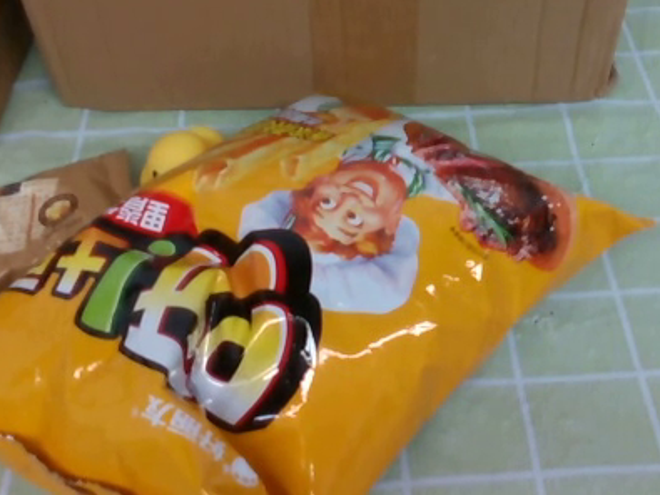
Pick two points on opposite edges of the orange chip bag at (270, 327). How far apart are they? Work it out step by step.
Physical size ≈ 12.9 cm
Edges: (139, 193), (395, 453)
Apparent size = √((395 - 139)² + (453 - 193)²) = 365 px
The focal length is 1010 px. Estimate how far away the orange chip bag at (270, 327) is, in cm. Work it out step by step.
Depth = focal length · physical size / apparent size = 1010 · 12.9 / 365 = 35.7 cm
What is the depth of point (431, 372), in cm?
35.3
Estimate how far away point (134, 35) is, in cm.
48.3
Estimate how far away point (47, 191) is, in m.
0.447
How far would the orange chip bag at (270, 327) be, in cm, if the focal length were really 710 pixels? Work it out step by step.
Depth = focal length · physical size / apparent size = 710 · 12.9 / 365 = 25.1 cm
